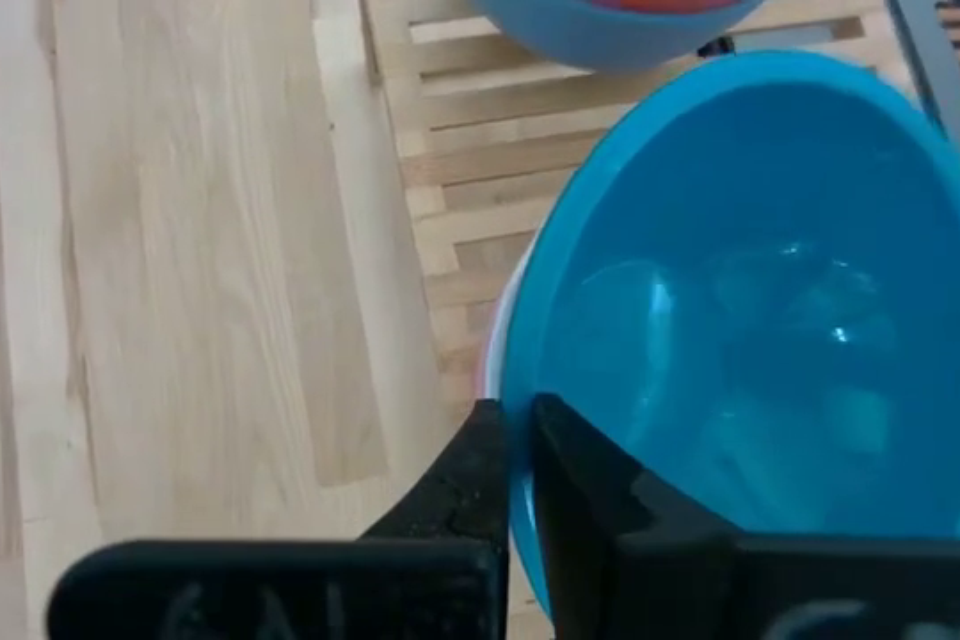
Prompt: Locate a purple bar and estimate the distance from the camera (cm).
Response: I can't answer that: there isn't a purple bar in the photo.

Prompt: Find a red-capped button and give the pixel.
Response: I can't answer that: there isn't a red-capped button in the photo.

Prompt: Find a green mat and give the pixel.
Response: I can't find the green mat in this picture.

